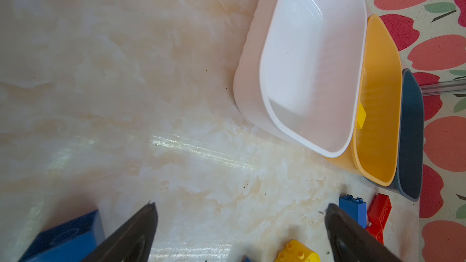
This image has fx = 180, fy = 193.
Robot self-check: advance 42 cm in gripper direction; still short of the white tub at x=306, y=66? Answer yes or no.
No
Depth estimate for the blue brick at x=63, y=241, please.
10.4 cm
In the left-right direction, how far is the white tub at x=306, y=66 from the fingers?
10.7 cm right
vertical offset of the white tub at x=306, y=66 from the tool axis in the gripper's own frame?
2.2 cm up
